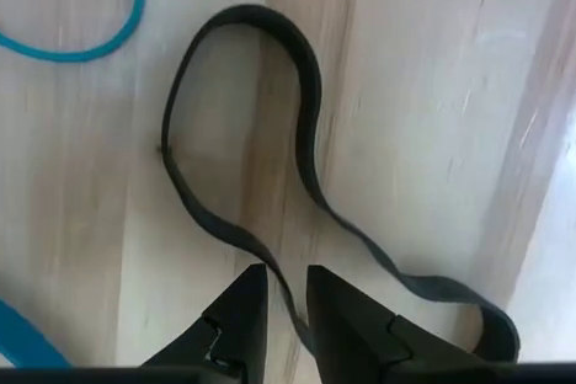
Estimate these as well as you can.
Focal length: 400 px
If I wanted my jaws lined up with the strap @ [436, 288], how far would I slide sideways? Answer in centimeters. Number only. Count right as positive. 4.8
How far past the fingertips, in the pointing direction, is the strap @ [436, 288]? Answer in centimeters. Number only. 2.0
